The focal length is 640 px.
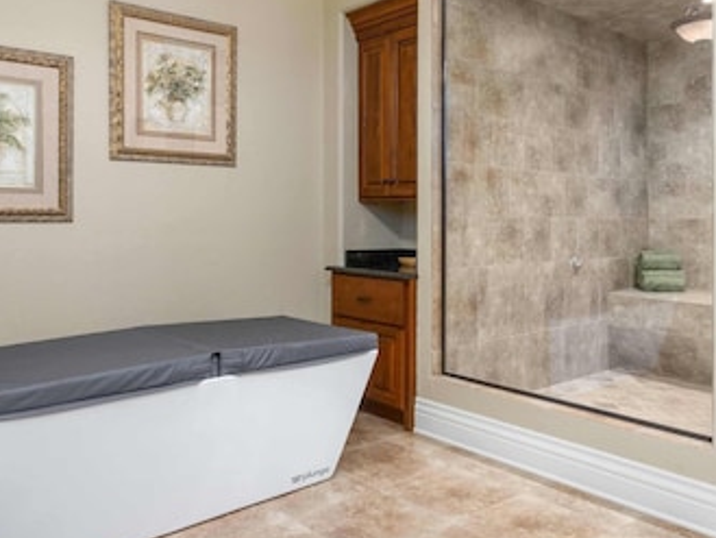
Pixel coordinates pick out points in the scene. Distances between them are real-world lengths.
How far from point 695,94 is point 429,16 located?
139 centimetres

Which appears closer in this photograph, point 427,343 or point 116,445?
point 116,445

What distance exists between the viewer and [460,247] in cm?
363

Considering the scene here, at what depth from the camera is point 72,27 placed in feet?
10.4

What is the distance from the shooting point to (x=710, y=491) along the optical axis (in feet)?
7.87

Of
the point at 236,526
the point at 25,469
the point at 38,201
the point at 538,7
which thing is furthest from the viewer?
the point at 538,7

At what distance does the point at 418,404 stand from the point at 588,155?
201cm

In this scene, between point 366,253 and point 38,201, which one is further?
point 366,253

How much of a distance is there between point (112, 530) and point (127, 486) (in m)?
0.16

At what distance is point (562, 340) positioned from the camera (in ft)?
13.2

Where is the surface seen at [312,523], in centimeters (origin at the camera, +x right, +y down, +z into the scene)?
(-17, 96, 252)

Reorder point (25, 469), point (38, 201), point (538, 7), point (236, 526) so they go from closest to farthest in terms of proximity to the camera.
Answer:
1. point (25, 469)
2. point (236, 526)
3. point (38, 201)
4. point (538, 7)

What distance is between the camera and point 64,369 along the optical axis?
7.15 feet

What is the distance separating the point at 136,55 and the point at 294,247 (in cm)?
144

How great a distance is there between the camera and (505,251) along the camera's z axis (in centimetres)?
391

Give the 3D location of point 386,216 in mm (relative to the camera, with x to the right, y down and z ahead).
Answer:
(197, -359, 4305)

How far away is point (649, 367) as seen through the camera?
11.7ft

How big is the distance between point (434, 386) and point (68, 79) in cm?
243

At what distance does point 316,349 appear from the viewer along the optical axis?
2.64m

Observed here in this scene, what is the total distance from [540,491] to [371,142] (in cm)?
219

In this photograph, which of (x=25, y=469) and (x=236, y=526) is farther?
(x=236, y=526)

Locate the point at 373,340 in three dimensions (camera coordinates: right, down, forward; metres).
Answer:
(0.07, 0.30, 2.82)

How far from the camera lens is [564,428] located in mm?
2883
